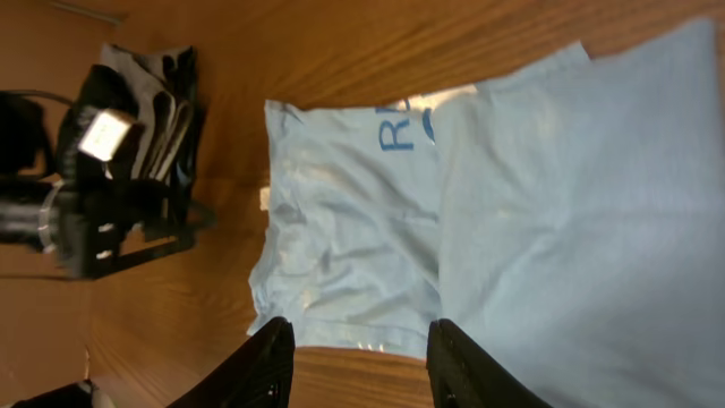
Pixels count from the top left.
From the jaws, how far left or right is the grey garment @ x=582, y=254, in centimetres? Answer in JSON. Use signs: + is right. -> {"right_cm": 14.3}
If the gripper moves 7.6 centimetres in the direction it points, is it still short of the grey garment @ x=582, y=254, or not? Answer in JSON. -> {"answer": true}
